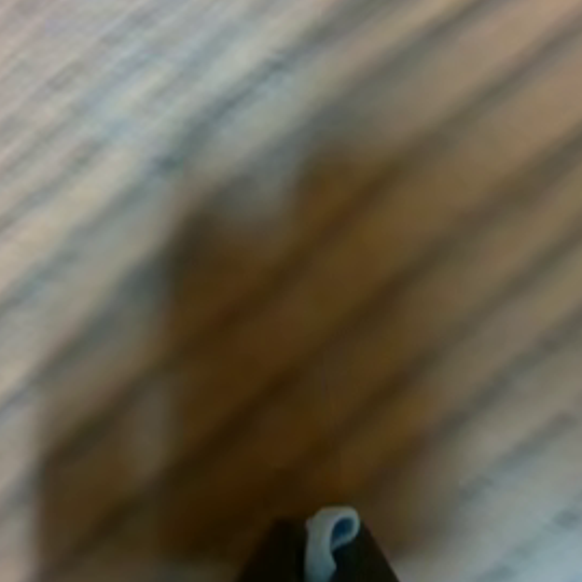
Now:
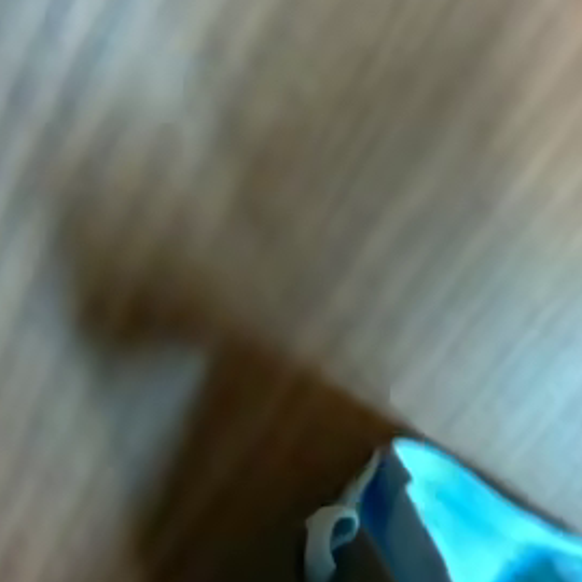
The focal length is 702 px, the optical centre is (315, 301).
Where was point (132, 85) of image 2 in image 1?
out of view
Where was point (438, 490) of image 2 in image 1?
out of view
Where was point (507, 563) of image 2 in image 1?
out of view
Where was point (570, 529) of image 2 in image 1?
out of view
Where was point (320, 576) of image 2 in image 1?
on the gripper
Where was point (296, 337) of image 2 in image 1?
out of view
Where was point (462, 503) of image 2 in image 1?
out of view
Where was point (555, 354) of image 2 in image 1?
out of view
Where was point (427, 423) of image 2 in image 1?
out of view
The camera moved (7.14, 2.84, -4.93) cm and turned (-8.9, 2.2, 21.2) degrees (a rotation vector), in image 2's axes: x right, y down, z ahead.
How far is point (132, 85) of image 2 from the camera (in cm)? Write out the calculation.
Same point in image 1: out of view, so can't triangulate
Depth by eye ~ 14.3 cm
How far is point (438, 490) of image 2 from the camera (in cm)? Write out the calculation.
Same point in image 1: out of view, so can't triangulate
Depth by eye ~ 17.6 cm
